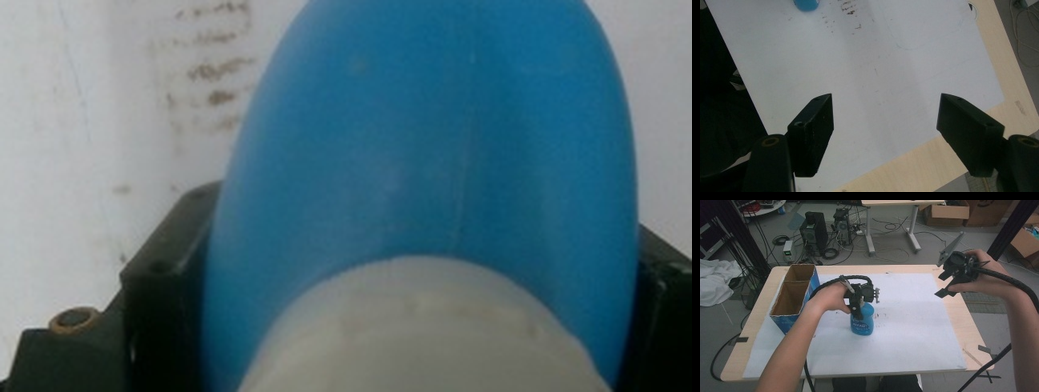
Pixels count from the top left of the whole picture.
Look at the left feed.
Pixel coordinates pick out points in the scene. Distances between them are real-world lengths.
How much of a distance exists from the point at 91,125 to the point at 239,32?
75 millimetres

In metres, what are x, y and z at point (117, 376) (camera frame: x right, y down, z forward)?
(-0.027, 0.021, 0.061)

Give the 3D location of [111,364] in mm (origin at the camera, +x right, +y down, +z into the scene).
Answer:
(-28, 20, 63)

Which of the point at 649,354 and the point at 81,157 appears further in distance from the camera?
the point at 81,157

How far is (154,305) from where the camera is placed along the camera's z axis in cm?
7.3

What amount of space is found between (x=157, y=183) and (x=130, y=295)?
0.163 meters

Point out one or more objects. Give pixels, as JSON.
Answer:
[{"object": "bottle", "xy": [430, 127]}]

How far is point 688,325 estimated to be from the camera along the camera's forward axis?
0.076m

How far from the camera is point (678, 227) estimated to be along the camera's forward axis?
21.8cm

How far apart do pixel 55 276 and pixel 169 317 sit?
0.199 meters

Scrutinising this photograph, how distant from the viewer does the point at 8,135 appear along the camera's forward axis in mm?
225

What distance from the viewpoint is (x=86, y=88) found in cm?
21.8

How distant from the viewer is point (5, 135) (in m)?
0.225

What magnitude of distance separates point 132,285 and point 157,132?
0.162 m

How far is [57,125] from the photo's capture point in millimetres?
223

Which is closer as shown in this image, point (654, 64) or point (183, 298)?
point (183, 298)

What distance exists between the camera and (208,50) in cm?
21.2
